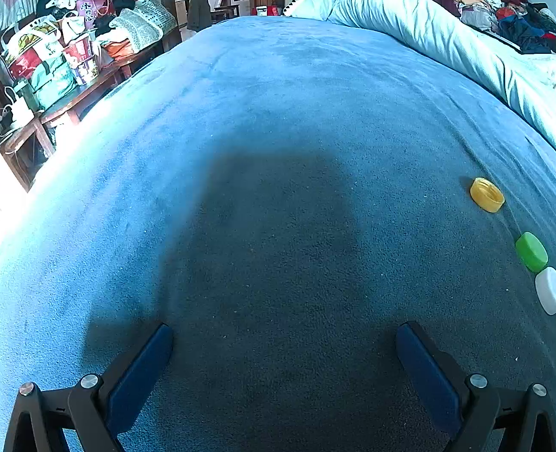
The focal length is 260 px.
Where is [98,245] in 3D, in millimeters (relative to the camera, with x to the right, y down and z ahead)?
(-109, 10, 133)

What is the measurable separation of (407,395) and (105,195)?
8.53 inches

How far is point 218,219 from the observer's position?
14.2 cm

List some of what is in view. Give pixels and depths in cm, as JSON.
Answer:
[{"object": "yellow cap", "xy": [487, 194], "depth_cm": 15.1}]

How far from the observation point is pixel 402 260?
0.415 feet

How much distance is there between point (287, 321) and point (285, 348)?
0.48 inches

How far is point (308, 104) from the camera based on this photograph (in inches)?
8.98

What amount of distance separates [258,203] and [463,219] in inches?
5.35

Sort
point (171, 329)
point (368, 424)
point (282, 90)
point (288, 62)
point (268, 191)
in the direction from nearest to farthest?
point (368, 424), point (171, 329), point (268, 191), point (282, 90), point (288, 62)

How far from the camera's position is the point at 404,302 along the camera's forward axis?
11.2cm

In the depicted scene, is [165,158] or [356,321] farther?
[165,158]

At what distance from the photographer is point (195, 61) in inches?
13.24

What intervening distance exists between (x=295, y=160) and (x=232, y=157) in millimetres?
43

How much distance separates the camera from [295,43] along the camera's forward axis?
41.0cm

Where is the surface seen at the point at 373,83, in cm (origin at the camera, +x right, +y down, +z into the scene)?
(12.1, -18.6, 28.6)

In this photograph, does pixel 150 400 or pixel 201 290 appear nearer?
pixel 150 400

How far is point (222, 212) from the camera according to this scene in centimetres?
14.5

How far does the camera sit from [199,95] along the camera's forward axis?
24.6 centimetres
